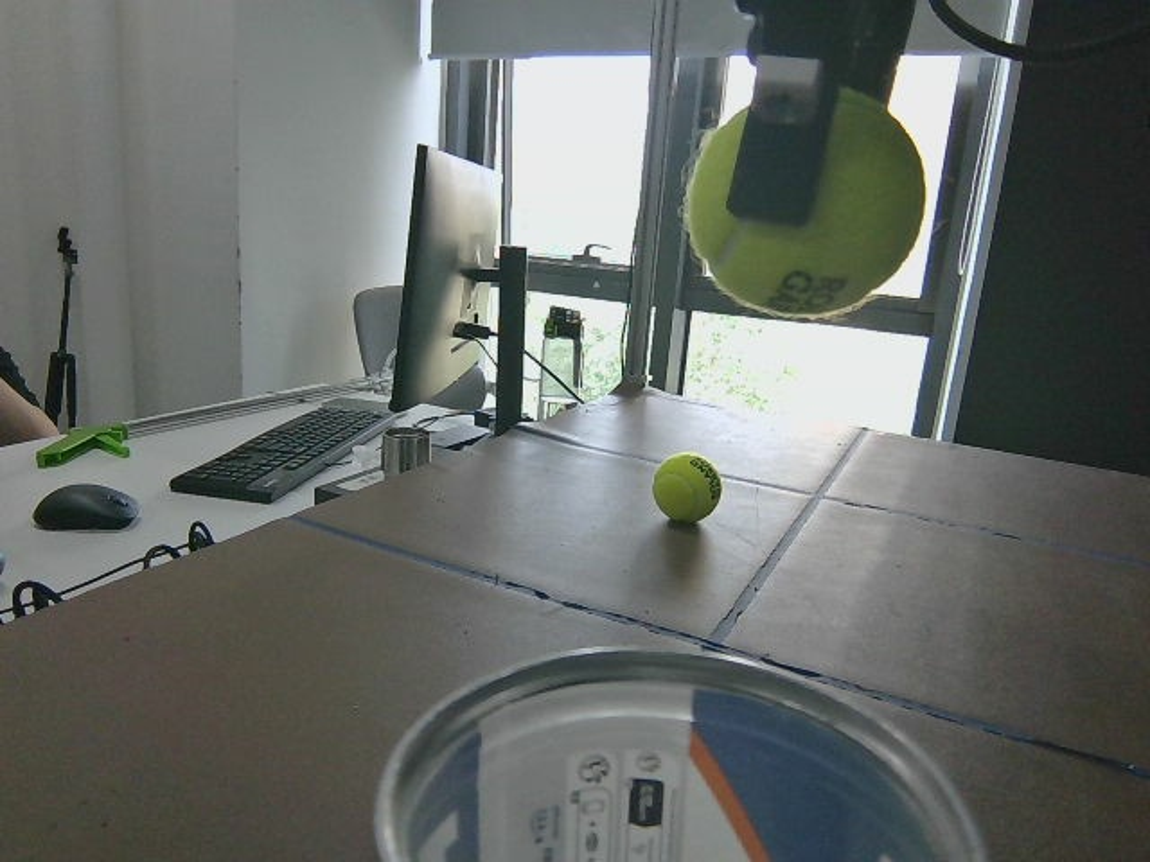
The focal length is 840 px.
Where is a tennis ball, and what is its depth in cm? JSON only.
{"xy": [689, 485], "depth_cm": 79.7}
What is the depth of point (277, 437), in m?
1.290
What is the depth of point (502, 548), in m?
0.725
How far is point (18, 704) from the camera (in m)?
0.457
